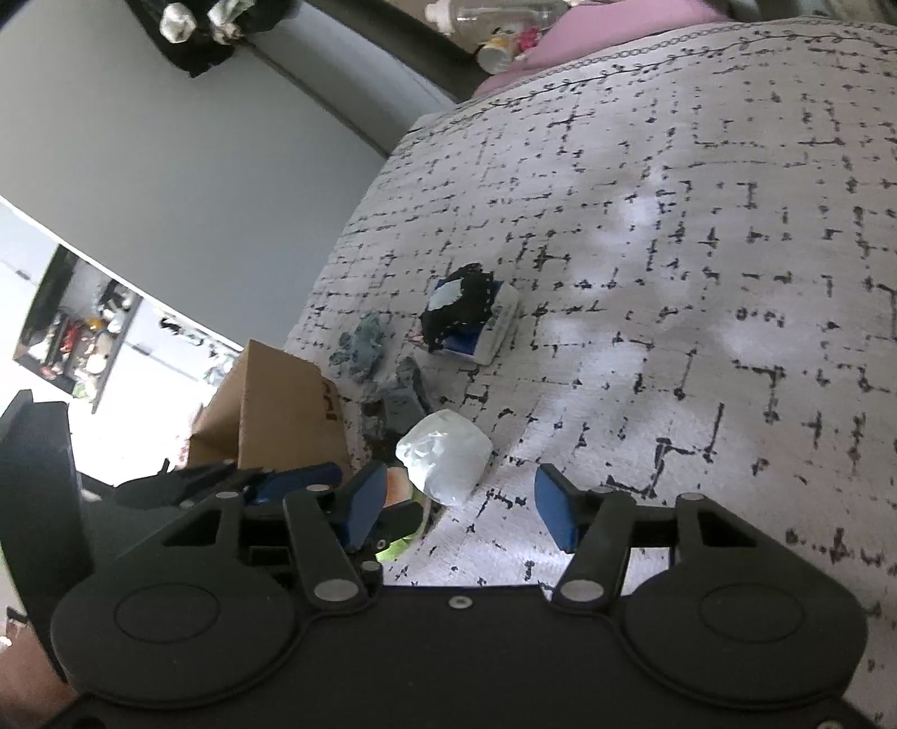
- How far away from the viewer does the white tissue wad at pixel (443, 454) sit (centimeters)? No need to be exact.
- Looks like 21cm.
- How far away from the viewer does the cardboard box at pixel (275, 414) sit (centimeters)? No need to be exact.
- Looks like 30cm.
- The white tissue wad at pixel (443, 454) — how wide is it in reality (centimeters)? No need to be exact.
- About 4cm.
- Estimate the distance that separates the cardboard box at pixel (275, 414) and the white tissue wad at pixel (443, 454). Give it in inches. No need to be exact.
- roughly 6in
